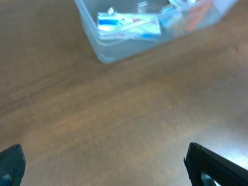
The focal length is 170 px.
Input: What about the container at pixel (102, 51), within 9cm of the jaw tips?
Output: no
